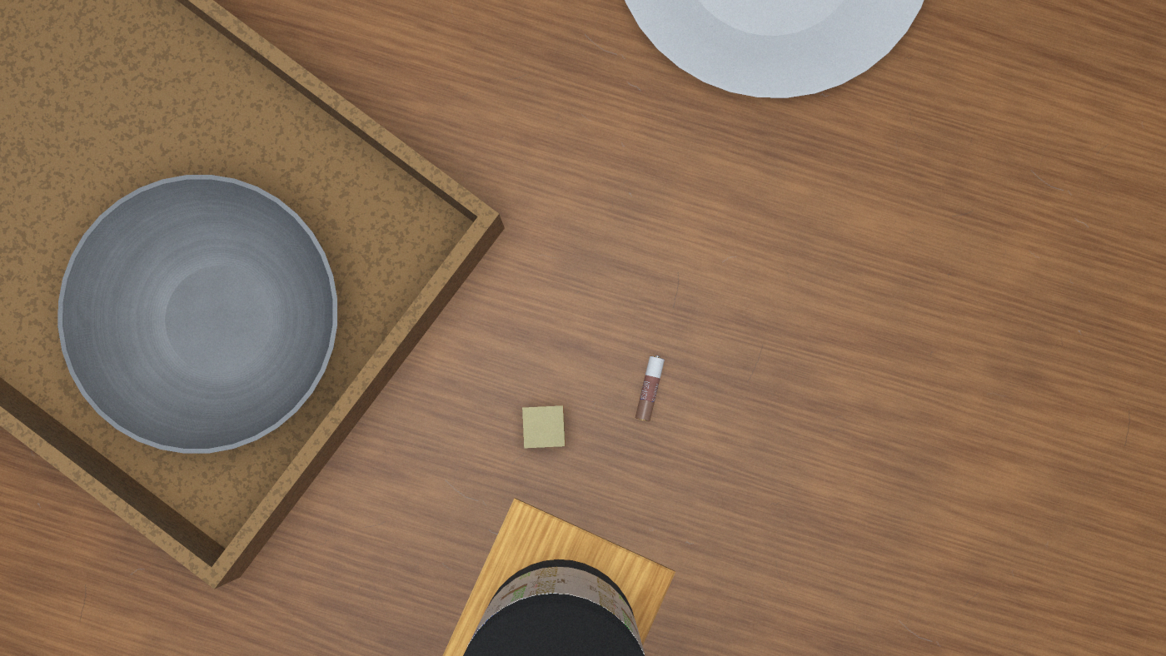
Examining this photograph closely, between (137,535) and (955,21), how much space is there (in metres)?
0.669

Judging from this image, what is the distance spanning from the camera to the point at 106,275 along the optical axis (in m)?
1.033

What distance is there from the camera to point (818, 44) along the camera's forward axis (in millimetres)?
1070

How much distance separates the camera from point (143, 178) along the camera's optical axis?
1069mm

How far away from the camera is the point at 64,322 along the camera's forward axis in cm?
100.2

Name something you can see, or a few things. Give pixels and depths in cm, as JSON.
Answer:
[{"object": "cube", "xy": [543, 426], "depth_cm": 103.5}, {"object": "bowl", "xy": [197, 314], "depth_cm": 106.0}]

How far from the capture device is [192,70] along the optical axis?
1074mm

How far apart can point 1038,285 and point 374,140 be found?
0.464m

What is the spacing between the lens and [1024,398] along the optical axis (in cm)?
106.4

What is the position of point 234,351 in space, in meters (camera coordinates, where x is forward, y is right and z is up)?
(1.058, -0.239, -0.016)

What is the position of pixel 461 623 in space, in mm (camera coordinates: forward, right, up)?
(752, -59, -144)

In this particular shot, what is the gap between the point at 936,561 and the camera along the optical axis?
105.7cm

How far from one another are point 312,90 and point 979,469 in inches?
20.33

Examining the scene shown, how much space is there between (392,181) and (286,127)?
0.271 feet

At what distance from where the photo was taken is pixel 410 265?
1066 millimetres
